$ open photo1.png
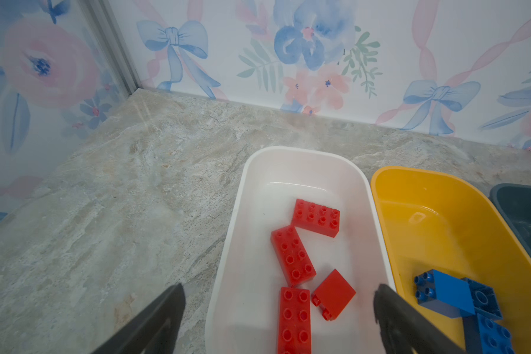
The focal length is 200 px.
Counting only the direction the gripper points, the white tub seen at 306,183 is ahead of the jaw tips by 22.1 cm.
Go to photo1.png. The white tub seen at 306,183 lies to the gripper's right.
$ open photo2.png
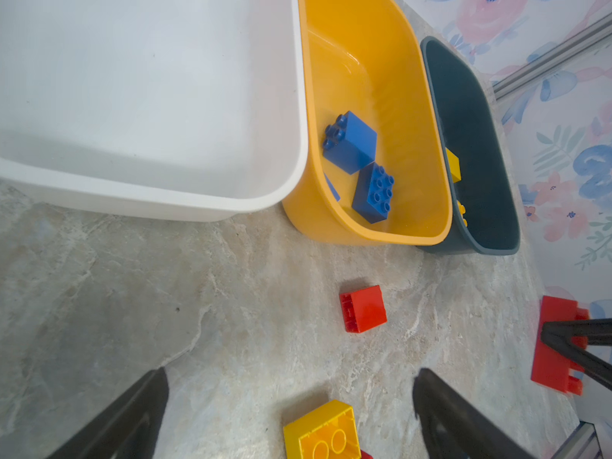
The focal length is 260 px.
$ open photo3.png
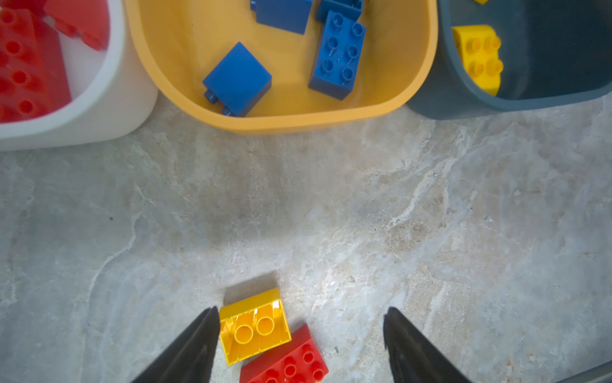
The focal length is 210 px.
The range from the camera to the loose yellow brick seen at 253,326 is 15.8 cm.
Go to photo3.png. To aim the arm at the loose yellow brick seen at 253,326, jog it 3.4 cm left and 6.3 cm down.
